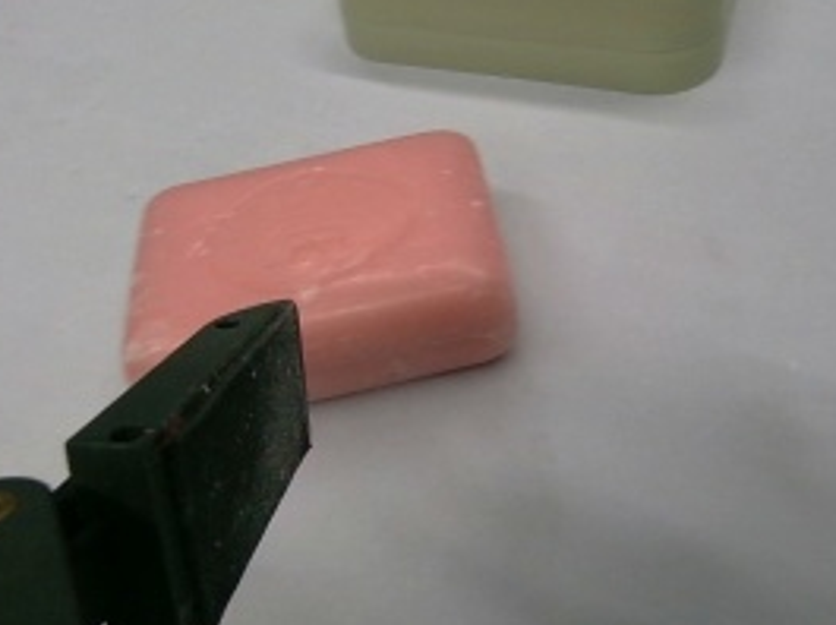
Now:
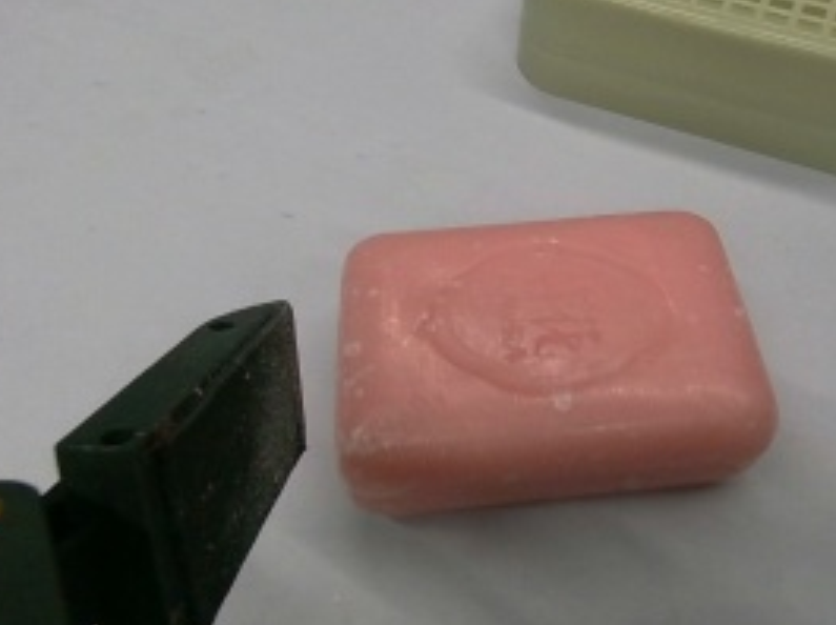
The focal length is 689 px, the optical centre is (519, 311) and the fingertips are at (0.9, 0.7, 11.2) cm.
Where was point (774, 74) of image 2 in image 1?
[548, 6]
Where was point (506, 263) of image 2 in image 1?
[276, 192]
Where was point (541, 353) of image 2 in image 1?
[295, 259]
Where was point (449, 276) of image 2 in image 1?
[225, 209]
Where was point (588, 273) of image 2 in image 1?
[345, 190]
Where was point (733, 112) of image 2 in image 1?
[526, 48]
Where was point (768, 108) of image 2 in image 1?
[554, 40]
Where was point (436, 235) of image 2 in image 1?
[220, 179]
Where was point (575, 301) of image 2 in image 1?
[330, 214]
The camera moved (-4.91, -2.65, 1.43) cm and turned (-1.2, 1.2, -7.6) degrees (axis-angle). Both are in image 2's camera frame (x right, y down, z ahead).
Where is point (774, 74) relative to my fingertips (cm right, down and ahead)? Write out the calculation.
In image 1: (548, 6)
Lens distortion: small
Corrected for the turn = (548, 6) rotated by (1.2, -1.2, 7.6) degrees = (575, -5)
Shift in x = 575 − 774 = -199 px
Pixels from centre = 575 − 519 = 56 px
Depth = (focal length × move right − pixels from centre × move ahead) ÷ shift = (689 × (-4.91) − 56 × 1.43) ÷ (-199) = (-3382.99 − 80.08) ÷ (-199) = -3463.07 ÷ (-199) = 17.4 cm
Right of the camera = (x − centre x) × depth ÷ focal length = (774 − 519) × 17.4 ÷ 689 = 6.4 cm
Down from the camera = (y − centre y) × depth ÷ focal length = (74 − 311) × 17.4 ÷ 689 = -6.0 cm
Offset = (right, down, depth) − fingertips = (6.4, -6.0, 17.4) − (0.9, 0.7, 11.2) = (5.5, -6.7, 6.2) cm
Between the fingers? no
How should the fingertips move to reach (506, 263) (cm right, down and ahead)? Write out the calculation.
In image 1: (276, 192)
Lens distortion: small
Corrected for the turn = (276, 192) rotated by (1.2, -1.2, 7.6) degrees = (278, 144)
Shift in x = 278 − 506 = -228 px
Pixels from centre = 278 − 519 = -241 px
Depth = (focal length × move right − pixels from centre × move ahead) ÷ shift = (689 × (-4.91) − (-241) × 1.43) ÷ (-228) = (-3382.99 − (-344.63)) ÷ (-228) = -3038.36 ÷ (-228) = 13.3 cm
Right of the camera = (x − centre x) × depth ÷ focal length = (506 − 519) × 13.3 ÷ 689 = -0.3 cm
Down from the camera = (y − centre y) × depth ÷ focal length = (263 − 311) × 13.3 ÷ 689 = -0.9 cm
Offset = (right, down, depth) − fingertips = (-0.3, -0.9, 13.3) − (0.9, 0.7, 11.2) = (-1.2, -1.6, 2.1) cm
Between the fingers? no
